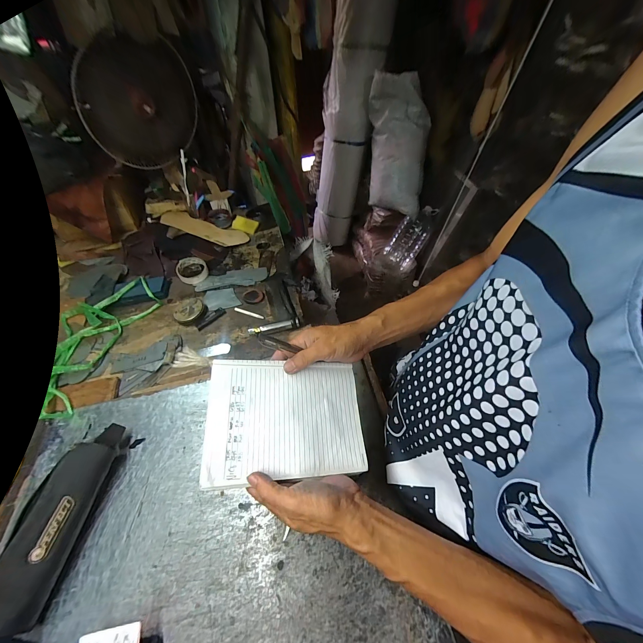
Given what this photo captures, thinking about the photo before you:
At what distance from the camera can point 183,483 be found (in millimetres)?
451

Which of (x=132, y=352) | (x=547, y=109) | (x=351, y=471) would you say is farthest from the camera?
(x=547, y=109)

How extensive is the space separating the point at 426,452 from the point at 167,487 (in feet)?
1.37

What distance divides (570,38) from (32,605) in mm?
1920

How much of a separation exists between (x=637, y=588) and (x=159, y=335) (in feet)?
2.61

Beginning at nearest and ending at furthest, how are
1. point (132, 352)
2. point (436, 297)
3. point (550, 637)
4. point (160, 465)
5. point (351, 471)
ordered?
1. point (550, 637)
2. point (351, 471)
3. point (436, 297)
4. point (160, 465)
5. point (132, 352)

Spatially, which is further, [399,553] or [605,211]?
[399,553]

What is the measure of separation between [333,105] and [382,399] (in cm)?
179.4

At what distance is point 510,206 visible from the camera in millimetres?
1314

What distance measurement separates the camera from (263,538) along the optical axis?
39.7cm

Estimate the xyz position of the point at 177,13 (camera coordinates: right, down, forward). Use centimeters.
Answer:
(-43.4, -92.9, 81.8)

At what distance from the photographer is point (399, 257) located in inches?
65.77

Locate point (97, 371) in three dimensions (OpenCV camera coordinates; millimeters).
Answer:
(-517, 114, 624)

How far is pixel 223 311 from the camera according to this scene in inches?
27.81

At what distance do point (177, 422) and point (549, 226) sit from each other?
607 mm

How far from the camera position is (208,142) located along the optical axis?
3.971 feet

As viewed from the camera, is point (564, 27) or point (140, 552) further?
point (564, 27)

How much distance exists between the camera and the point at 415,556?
26.2 cm

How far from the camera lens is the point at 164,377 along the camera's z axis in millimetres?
604

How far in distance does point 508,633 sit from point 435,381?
212 mm

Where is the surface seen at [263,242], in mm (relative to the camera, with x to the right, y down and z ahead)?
(-193, -263, 907)

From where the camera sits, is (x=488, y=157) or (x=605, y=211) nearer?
(x=605, y=211)

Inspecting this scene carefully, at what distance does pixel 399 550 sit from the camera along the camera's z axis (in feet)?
0.86
